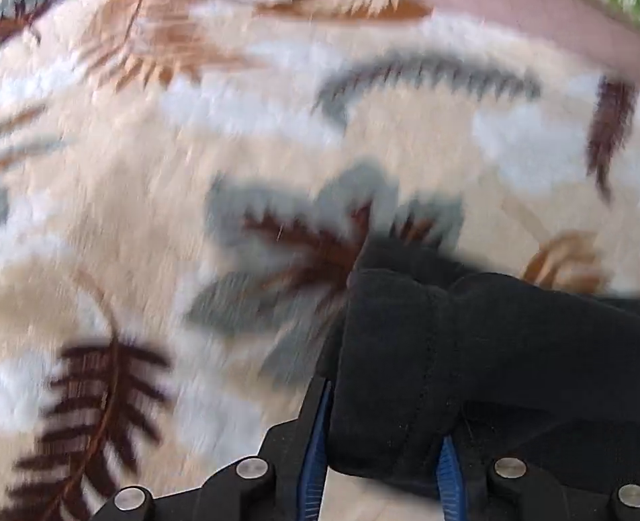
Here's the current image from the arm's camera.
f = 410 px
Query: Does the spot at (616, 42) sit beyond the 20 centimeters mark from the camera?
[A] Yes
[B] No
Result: [A]
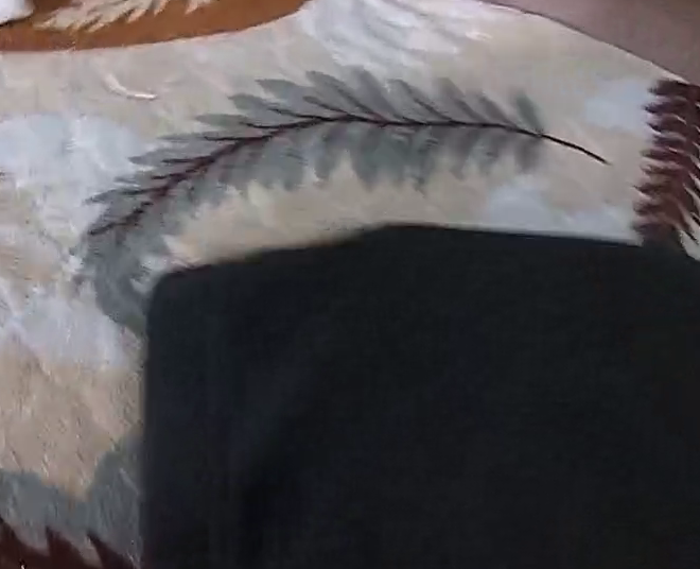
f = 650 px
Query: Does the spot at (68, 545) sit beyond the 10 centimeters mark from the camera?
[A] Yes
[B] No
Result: [A]
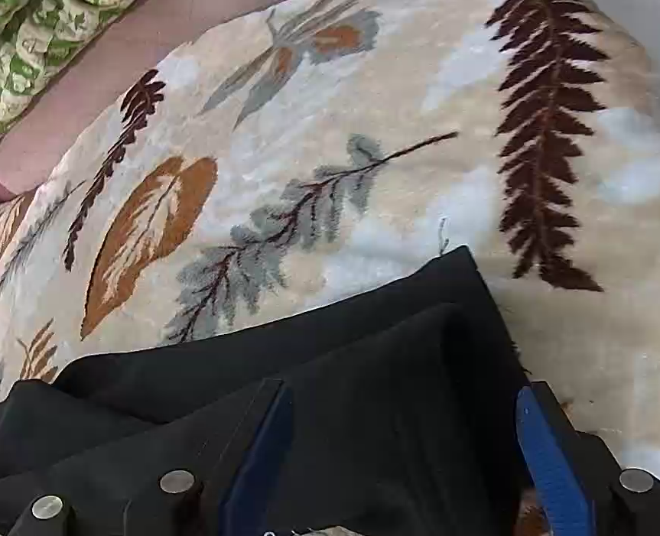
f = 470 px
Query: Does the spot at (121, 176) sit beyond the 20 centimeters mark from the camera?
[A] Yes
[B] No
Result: [A]
